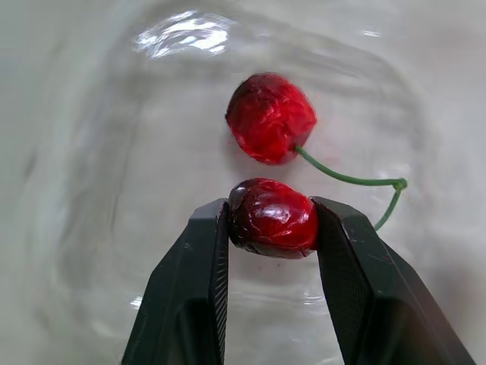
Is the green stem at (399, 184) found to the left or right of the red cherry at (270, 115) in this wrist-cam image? Right
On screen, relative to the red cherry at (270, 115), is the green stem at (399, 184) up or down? Down
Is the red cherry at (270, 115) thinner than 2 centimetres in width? No
